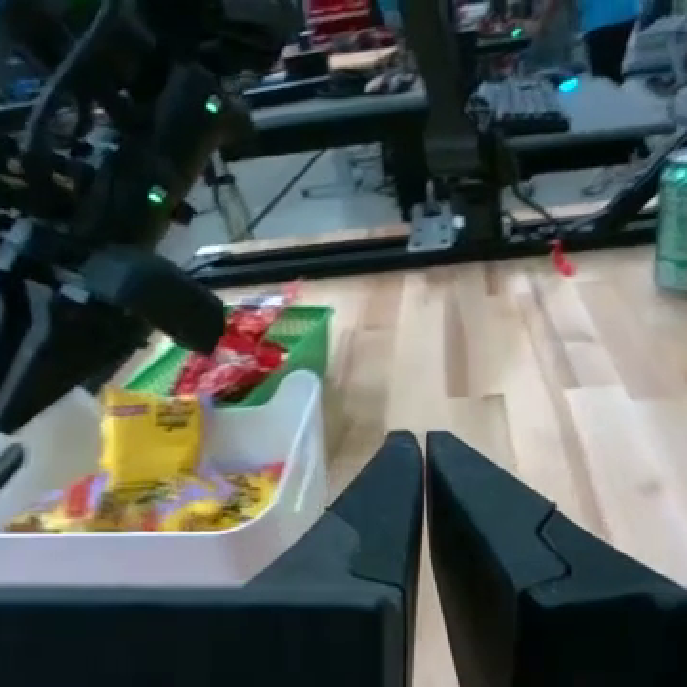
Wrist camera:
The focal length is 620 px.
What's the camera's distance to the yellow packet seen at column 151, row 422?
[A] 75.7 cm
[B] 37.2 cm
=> B
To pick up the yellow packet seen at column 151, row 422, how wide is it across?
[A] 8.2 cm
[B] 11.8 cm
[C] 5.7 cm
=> C
